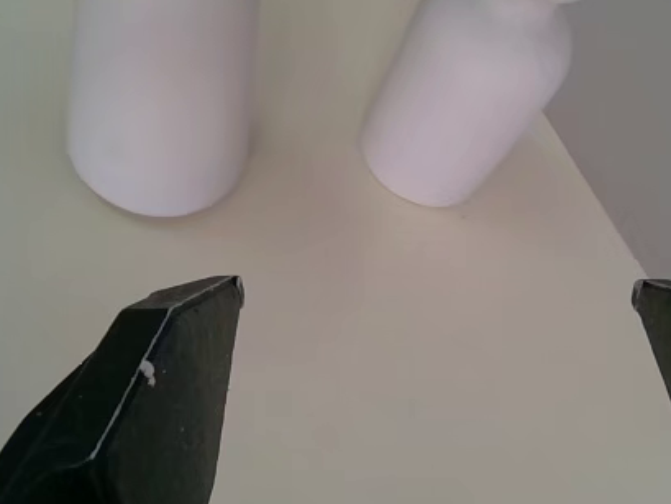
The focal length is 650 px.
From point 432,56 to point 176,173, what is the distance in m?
0.126

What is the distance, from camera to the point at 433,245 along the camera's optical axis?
1.197 ft

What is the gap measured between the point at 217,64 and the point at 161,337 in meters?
0.192

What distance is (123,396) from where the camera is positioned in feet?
0.218

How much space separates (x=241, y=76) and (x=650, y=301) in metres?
0.205

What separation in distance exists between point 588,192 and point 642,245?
0.050 metres

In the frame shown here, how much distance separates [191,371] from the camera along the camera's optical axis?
8.2 cm

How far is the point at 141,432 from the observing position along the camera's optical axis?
2.68 inches

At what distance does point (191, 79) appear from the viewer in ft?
0.808

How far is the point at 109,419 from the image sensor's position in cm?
6.4

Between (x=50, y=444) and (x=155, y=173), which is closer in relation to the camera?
(x=50, y=444)

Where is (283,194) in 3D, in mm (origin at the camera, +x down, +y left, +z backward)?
(-31, 27, -348)

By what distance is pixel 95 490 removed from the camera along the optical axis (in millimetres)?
61

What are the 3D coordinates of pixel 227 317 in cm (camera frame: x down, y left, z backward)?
(1.0, 1.6, -10.0)

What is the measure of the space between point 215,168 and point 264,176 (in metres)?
0.054

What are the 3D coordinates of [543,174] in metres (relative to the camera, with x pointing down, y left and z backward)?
(-0.051, -0.137, -0.417)

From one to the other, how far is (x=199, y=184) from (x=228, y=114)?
0.141ft

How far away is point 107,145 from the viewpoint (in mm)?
281

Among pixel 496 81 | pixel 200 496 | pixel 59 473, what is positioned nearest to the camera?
pixel 59 473

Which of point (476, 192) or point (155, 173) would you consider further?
point (476, 192)

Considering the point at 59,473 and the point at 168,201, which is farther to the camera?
the point at 168,201

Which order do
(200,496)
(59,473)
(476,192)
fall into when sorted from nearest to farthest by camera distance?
(59,473) < (200,496) < (476,192)

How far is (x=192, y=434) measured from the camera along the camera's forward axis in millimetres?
83
